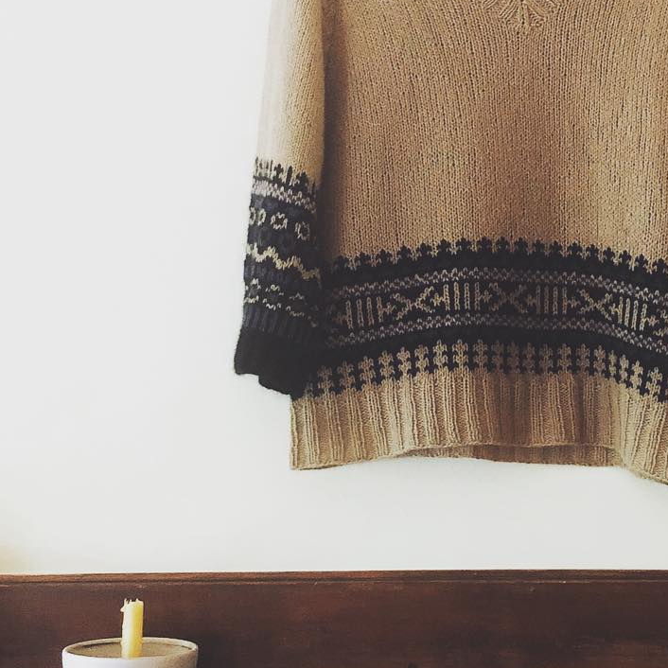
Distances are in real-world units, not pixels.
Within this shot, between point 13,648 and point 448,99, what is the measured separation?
814mm

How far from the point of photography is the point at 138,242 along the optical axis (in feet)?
4.52

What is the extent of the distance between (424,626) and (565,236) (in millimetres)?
484

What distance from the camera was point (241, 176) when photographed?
1.37 m

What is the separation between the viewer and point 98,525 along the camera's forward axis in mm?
1345

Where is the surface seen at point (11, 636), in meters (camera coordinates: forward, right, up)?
(1.30, -0.37, -0.35)

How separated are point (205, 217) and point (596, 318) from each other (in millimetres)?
494

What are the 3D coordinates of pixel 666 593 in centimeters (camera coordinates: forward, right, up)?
(122, 39, -30)

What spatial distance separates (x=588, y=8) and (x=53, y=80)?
66 centimetres

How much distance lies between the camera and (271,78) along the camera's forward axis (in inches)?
50.0

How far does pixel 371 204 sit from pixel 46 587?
588mm

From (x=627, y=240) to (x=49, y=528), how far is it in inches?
30.3

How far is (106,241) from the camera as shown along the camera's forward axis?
4.53 ft

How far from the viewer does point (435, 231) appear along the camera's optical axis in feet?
4.08

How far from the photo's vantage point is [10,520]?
1358 millimetres

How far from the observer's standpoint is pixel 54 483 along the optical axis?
136 centimetres

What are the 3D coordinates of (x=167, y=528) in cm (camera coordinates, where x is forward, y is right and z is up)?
(133, -20, -24)

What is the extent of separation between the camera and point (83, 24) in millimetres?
1404
